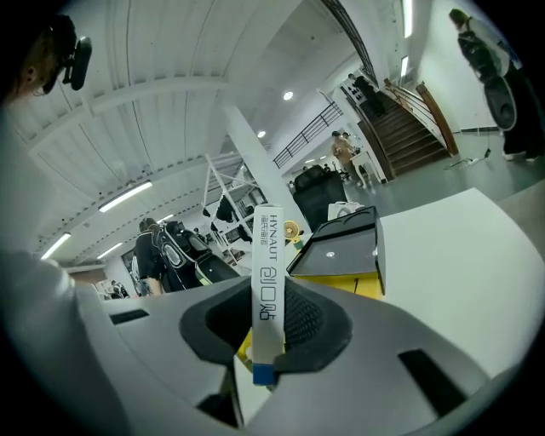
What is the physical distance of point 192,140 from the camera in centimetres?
210.7

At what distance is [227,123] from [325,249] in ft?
6.858

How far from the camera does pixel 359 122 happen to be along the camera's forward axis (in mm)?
1866

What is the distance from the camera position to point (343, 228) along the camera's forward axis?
0.331 m

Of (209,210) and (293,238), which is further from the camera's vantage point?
(209,210)

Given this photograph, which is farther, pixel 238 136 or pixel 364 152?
pixel 364 152

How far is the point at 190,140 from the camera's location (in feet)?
6.753

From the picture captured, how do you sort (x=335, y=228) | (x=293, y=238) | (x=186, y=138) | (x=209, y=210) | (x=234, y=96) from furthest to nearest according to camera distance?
(x=209, y=210), (x=186, y=138), (x=234, y=96), (x=293, y=238), (x=335, y=228)

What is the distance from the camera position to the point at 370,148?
1987mm

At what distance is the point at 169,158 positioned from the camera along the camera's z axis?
84.43 inches

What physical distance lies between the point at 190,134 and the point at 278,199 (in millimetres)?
2069

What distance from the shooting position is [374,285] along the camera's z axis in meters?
0.182

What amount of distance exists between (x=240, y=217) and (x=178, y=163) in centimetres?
227.6

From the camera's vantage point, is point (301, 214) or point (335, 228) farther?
point (301, 214)

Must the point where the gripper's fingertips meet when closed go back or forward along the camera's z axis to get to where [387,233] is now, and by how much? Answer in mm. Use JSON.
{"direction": "forward", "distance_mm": 192}

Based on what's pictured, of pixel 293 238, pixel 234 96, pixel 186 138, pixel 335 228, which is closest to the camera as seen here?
pixel 335 228

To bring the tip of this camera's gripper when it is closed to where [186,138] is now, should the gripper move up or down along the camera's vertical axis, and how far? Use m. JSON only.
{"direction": "up", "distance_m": 1.500}

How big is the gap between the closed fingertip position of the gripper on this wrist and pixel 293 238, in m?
0.409

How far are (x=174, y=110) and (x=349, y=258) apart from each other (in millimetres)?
2460

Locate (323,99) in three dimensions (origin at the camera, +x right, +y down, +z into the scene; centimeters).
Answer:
(256.9, -572.2, 483.3)

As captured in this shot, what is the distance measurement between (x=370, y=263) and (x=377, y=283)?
37 mm

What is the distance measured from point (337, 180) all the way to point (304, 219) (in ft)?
2.456

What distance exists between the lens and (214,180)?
1993 millimetres

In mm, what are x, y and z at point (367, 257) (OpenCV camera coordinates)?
(177, 78, 199)

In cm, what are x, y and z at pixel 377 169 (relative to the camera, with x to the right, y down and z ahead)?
(212.0, -90.2, 206.3)

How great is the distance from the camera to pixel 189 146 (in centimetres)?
221.9

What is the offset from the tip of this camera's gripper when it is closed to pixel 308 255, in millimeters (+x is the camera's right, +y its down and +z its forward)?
(110, 58, 230)
